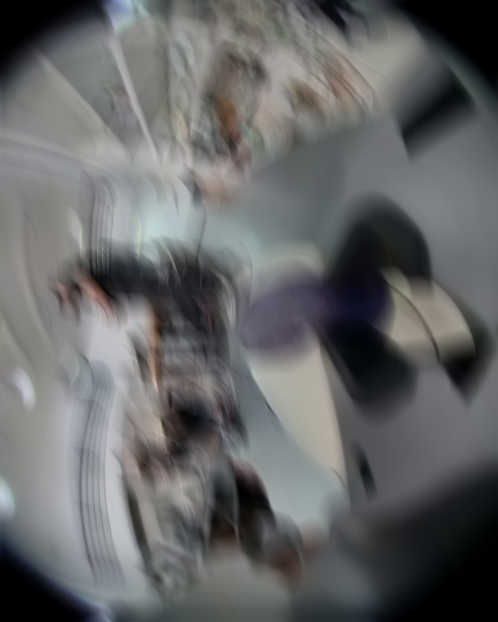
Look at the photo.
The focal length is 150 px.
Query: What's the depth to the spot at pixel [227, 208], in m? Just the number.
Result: 1.78
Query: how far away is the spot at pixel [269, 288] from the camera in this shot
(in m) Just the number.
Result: 0.12
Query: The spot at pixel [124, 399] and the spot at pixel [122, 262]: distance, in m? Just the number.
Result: 5.14
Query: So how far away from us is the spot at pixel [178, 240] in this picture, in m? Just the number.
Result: 4.61
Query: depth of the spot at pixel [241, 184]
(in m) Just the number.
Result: 1.37
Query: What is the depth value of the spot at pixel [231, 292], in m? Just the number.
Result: 1.35
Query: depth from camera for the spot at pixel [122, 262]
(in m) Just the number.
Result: 0.90
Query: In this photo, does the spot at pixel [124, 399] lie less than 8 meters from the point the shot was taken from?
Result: yes
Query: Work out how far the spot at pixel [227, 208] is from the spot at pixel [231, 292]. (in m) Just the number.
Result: 1.31
